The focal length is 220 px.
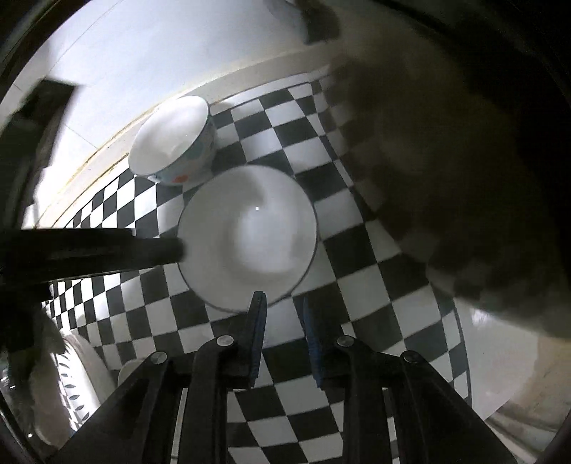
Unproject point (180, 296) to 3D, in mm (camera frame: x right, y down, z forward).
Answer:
(-116, 57, 221)

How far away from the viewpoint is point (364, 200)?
206 mm

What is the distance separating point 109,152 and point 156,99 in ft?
0.440

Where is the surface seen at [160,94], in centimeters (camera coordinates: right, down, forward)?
(-19.0, -22.8, 24.0)

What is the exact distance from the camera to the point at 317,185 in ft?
0.734

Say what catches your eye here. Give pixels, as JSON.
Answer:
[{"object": "dark-rimmed bowl", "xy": [246, 236]}]

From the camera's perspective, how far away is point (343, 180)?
0.723 feet

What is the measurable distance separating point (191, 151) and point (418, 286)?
258 mm

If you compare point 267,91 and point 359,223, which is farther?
point 267,91

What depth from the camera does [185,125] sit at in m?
0.249

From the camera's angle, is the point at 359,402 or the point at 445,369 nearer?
the point at 359,402

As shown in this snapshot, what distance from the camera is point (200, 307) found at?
21.5 cm

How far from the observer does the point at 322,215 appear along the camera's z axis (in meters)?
0.216

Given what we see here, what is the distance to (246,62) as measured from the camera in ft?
0.785

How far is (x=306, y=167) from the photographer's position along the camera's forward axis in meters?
0.230

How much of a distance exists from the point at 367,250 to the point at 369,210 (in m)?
0.041

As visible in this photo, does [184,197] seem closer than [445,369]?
No

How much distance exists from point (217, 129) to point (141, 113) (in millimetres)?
146
